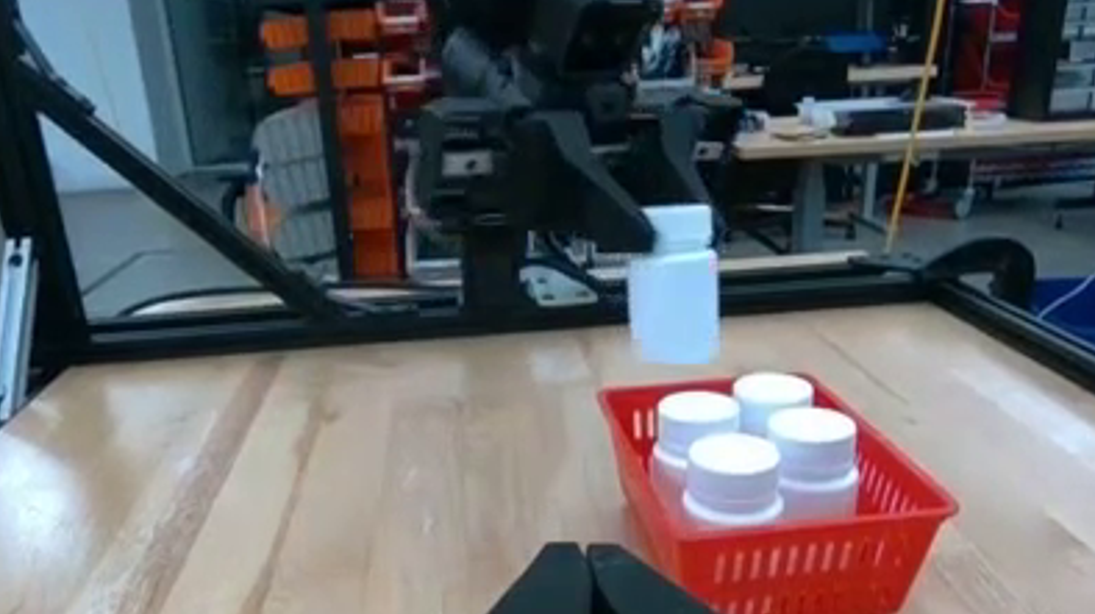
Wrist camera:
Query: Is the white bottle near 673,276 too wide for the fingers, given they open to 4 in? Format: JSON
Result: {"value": false}
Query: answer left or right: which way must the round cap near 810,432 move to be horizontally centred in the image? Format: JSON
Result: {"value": "left"}
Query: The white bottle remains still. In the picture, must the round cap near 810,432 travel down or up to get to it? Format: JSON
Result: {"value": "up"}
